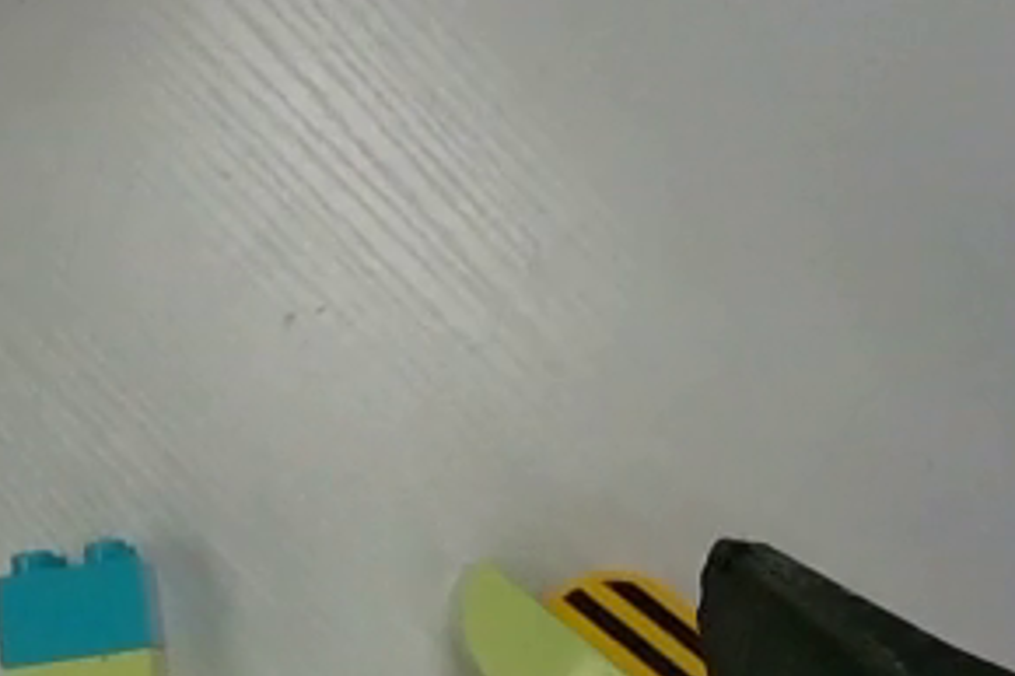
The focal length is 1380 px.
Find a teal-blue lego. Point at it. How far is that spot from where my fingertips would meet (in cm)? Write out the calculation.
Where the fingertips would meet: at (321, 569), depth: about 14.9 cm
Teal-blue lego: at (57, 607), depth: about 28.7 cm
Forward = object depth - fingertip depth = 28.7 - 14.9 = 13.8 cm
Right of the fingertips: about -5.5 cm
Down from the fingertips: about 2.7 cm
Total distance = sqrt(forward^2 + right^2 + down^2) = sqrt(13.8^2 + (-5.5)^2 + 2.7^2) = 15.1 cm
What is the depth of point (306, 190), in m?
0.34
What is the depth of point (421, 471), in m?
0.32
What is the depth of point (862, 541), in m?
0.32
